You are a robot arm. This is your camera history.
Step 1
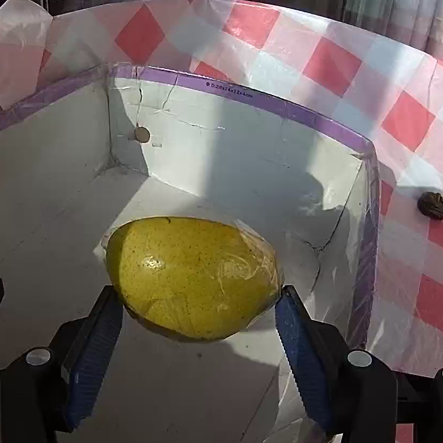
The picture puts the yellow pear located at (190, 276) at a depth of 94 millimetres.
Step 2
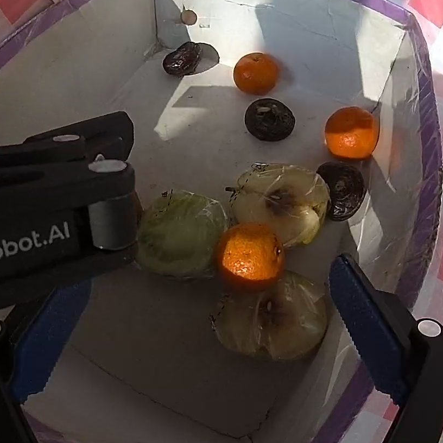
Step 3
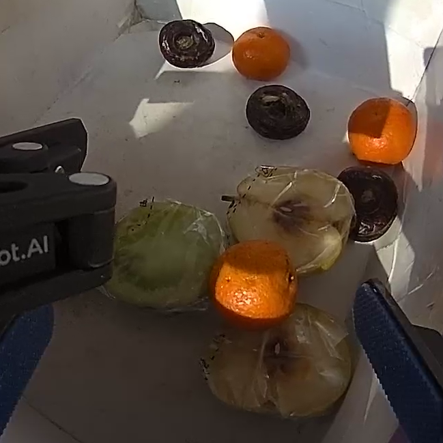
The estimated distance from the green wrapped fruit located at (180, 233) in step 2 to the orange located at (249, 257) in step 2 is 48 millimetres.
